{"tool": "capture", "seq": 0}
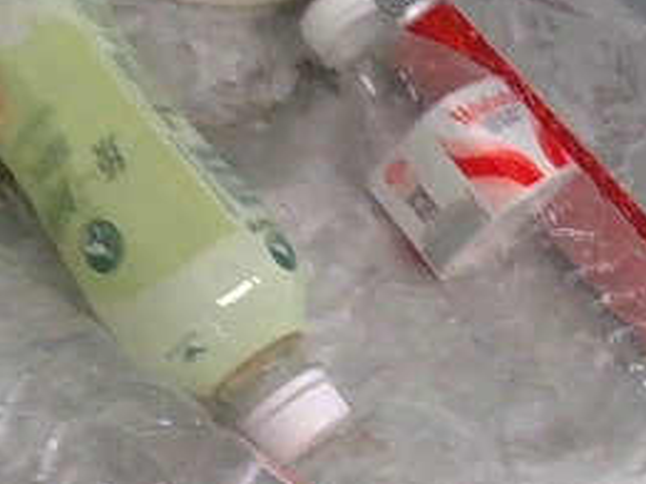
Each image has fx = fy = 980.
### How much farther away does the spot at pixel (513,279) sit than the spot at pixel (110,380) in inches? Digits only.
6.5

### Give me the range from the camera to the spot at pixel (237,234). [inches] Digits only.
11.5

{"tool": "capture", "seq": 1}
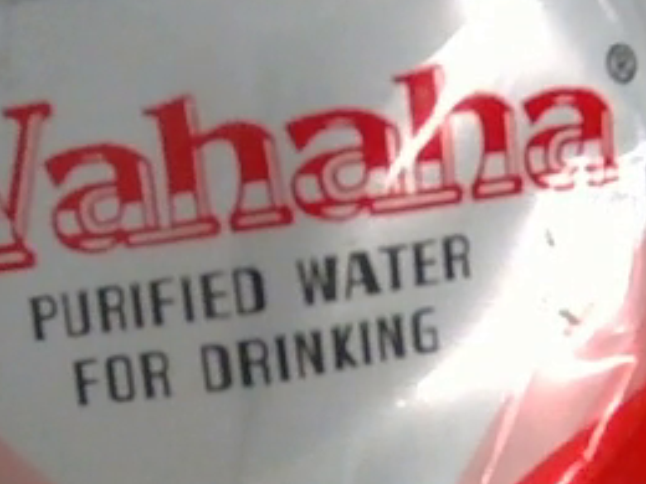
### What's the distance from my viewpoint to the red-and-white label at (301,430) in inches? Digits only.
1.9

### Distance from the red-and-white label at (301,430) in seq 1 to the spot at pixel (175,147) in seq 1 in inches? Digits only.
0.6

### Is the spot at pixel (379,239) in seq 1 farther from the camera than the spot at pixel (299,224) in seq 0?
no

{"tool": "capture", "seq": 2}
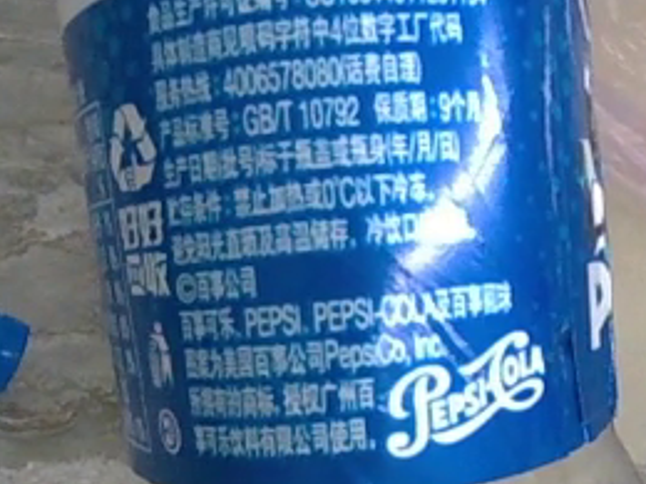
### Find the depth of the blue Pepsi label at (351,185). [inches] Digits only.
2.8

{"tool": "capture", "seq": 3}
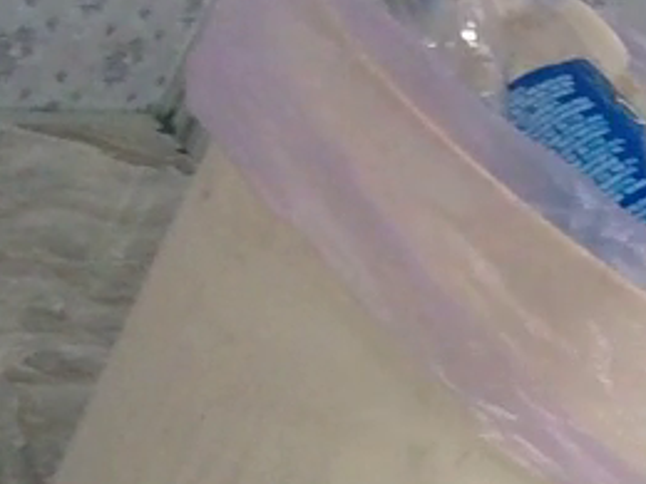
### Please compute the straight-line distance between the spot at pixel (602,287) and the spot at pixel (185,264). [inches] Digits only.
5.6

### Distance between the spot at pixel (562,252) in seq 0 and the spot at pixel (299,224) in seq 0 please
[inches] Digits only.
4.7

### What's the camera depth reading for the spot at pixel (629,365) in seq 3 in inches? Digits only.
8.6

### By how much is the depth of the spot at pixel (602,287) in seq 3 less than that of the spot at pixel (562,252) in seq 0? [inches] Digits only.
8.3

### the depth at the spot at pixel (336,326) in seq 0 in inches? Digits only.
14.4

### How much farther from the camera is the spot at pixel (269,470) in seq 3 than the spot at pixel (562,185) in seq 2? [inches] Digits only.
8.0

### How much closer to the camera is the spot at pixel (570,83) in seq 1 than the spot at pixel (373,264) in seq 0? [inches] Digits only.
13.4

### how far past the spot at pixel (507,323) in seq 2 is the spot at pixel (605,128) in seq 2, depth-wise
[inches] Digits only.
5.4

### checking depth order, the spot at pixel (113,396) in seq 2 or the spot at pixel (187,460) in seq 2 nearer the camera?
spot at pixel (187,460) in seq 2

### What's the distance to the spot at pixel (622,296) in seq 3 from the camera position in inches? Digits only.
8.4

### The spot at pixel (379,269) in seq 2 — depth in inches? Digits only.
2.8

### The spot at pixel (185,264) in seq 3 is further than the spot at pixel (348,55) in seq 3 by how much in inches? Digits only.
2.6

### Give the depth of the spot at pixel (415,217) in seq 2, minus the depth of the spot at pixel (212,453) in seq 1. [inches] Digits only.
0.9

